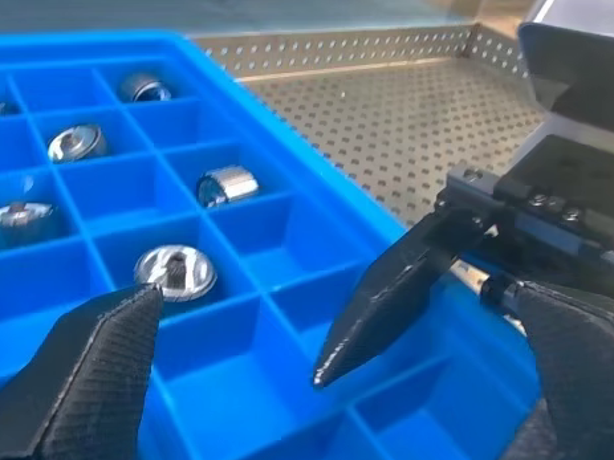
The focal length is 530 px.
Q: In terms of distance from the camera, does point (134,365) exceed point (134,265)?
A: no
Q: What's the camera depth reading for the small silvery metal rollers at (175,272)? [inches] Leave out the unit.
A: 8.2
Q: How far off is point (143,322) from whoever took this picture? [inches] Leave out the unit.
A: 3.6
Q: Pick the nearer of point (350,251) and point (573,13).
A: point (573,13)
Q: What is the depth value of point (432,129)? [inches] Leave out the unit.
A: 18.2
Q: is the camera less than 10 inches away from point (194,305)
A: yes
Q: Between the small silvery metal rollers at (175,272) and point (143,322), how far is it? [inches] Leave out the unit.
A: 4.7
